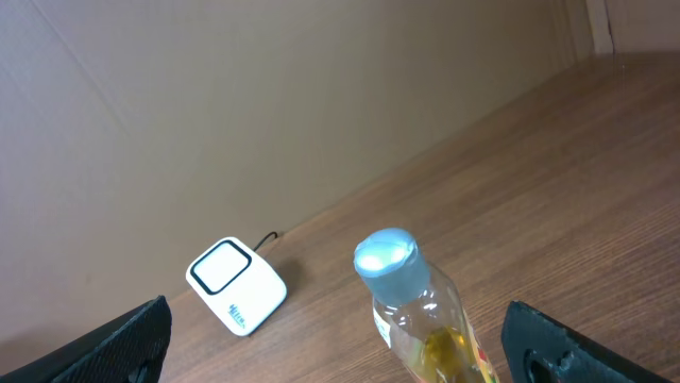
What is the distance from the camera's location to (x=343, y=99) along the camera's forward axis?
1.931ft

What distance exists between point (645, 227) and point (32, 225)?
0.836 meters

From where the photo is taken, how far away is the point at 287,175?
61.9 centimetres

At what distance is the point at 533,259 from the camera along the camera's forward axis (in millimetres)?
316

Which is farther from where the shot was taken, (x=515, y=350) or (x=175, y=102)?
(x=175, y=102)

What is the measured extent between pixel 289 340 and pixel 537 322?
35.9cm

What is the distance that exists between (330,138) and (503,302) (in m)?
0.396

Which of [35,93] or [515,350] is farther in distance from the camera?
[35,93]

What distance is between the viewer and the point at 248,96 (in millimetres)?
565

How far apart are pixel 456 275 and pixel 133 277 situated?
1.931 feet

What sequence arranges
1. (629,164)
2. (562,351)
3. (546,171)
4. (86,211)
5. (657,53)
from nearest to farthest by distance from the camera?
(562,351), (629,164), (546,171), (657,53), (86,211)

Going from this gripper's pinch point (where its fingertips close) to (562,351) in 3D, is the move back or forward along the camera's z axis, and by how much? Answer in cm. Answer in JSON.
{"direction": "back", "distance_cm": 2.4}

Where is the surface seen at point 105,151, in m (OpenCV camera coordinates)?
(-0.379, -0.064, 0.561)

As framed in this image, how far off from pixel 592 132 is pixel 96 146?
0.723m

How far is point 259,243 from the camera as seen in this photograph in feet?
2.146

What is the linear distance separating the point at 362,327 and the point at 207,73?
442 mm

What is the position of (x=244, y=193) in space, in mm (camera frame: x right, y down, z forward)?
(-164, 4, 619)

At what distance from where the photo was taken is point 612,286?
0.258m

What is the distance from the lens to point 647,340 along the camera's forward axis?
0.718 feet

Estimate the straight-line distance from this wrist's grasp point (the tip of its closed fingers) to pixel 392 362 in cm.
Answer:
24.3

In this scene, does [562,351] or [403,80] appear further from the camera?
[403,80]

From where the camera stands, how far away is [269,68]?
1.821 ft

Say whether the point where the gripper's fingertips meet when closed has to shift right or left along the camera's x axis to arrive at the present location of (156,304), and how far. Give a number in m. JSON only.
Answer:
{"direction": "left", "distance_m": 0.046}

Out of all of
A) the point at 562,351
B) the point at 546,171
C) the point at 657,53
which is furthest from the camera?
the point at 657,53

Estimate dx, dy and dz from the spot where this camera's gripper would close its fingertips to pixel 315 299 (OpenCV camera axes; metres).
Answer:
(-0.027, 0.102, 0.339)

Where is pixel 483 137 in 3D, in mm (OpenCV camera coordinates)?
(242, -87, 564)

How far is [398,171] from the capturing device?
621mm
